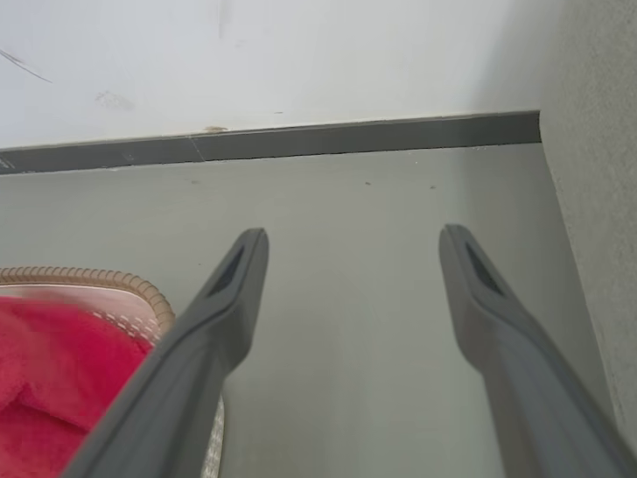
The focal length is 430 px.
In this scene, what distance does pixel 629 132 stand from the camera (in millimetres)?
194

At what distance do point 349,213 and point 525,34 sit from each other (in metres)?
0.23

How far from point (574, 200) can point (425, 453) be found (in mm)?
209

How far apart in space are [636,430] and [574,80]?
19.8 cm

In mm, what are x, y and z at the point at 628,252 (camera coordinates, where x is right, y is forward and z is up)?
(143, 194, -6)

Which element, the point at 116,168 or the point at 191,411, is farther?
the point at 116,168

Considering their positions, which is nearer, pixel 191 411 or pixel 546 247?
pixel 191 411

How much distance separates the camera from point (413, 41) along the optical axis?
1.244ft

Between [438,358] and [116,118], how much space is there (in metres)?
0.44

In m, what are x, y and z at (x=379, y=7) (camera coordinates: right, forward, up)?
(0.052, 0.357, 0.196)

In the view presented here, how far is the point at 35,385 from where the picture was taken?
10.34 inches

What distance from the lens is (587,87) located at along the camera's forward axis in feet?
0.79

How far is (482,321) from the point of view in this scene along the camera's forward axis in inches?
3.20

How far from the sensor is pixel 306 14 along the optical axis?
0.37 metres

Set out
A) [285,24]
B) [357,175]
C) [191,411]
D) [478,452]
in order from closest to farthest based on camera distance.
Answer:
[191,411] < [478,452] < [285,24] < [357,175]

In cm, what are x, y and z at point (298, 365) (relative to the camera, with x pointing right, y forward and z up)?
(-1.6, 38.4, -11.0)

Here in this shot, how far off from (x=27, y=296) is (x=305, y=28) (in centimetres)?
31.0

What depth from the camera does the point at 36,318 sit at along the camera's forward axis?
0.29 metres

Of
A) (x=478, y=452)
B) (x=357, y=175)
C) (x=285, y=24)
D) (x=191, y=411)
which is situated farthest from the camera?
(x=357, y=175)

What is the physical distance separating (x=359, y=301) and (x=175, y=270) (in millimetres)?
201

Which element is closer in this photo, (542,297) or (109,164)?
(542,297)

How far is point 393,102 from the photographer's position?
1.449 ft

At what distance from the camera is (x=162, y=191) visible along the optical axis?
53.7 centimetres
